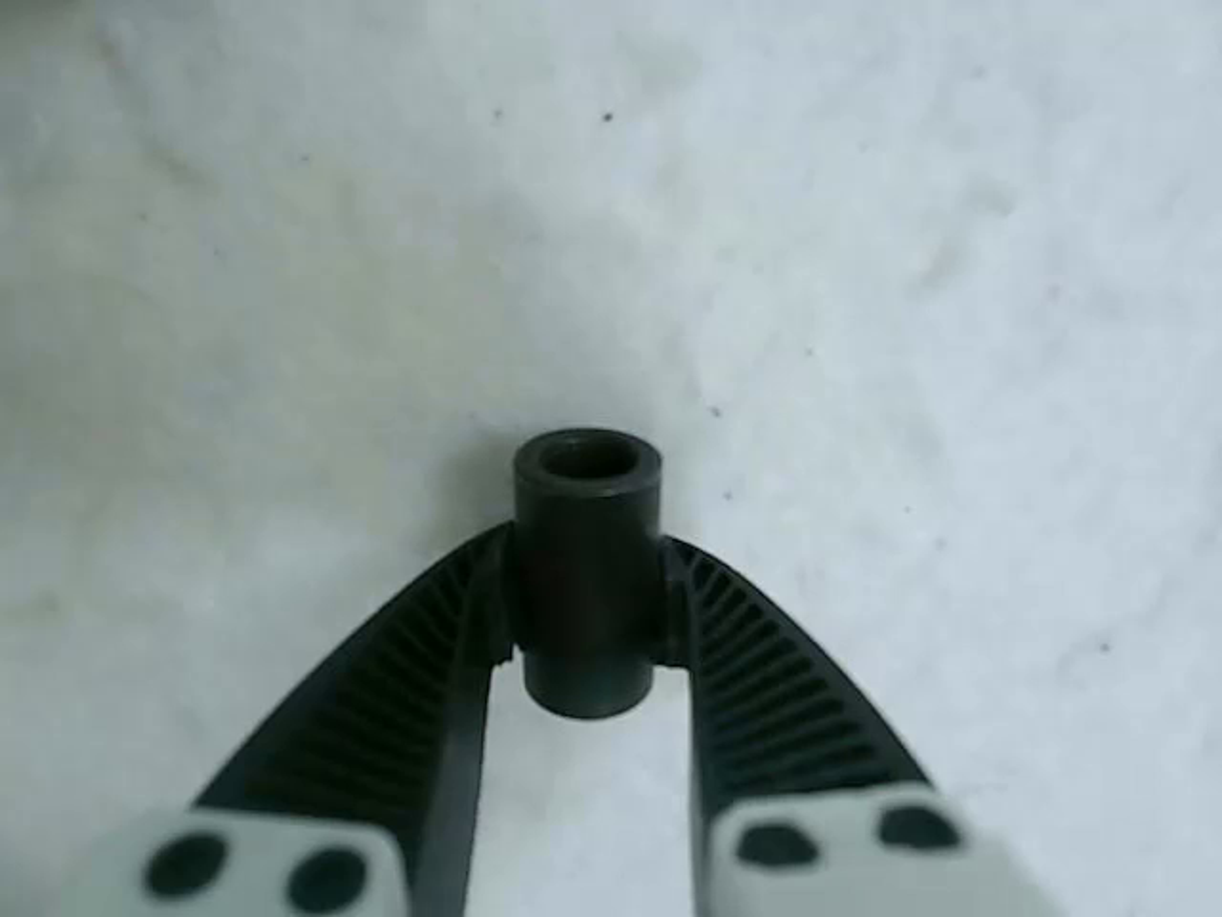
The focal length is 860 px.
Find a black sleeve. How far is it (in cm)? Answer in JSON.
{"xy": [587, 554], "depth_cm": 11.0}
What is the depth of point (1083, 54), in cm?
10.6
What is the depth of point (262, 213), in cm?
11.1
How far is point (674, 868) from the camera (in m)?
0.15
